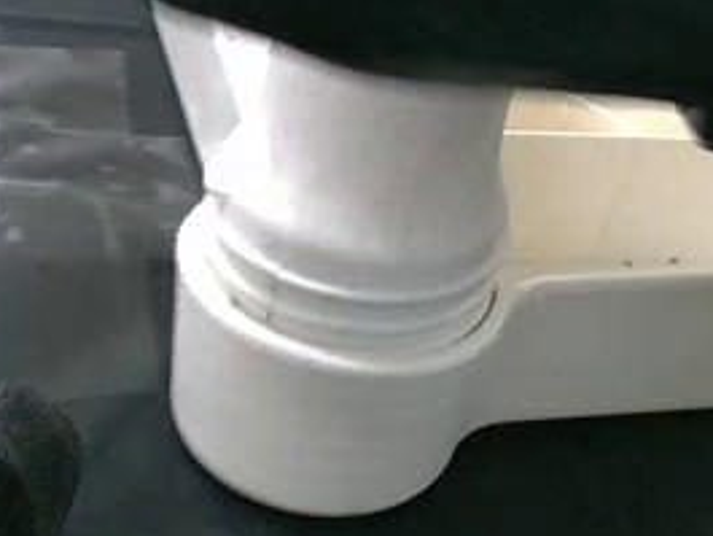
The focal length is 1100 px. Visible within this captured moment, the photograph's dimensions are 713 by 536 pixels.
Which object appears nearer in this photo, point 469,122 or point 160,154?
point 469,122

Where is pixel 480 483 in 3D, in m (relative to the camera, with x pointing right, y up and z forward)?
(0.022, -0.038, 0.190)

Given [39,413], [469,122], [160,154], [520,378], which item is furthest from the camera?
[160,154]

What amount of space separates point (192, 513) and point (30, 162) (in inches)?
4.48

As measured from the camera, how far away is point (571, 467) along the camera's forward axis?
19.7 cm

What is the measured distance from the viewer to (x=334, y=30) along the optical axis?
0.280 ft

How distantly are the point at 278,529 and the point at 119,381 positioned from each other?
0.043 meters

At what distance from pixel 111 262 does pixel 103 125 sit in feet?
0.194

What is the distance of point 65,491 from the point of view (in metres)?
0.096

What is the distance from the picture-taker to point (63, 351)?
0.200 m

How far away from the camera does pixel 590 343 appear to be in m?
0.186

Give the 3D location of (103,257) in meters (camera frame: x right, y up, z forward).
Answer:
(-0.053, 0.002, 0.228)

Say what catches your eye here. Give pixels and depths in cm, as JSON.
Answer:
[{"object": "corner socket", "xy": [332, 389], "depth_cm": 16.0}]

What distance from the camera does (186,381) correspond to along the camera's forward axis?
0.578ft

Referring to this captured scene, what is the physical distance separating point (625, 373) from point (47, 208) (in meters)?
0.128

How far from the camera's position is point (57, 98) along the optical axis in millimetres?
281

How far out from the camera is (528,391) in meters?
0.191

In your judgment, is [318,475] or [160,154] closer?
[318,475]
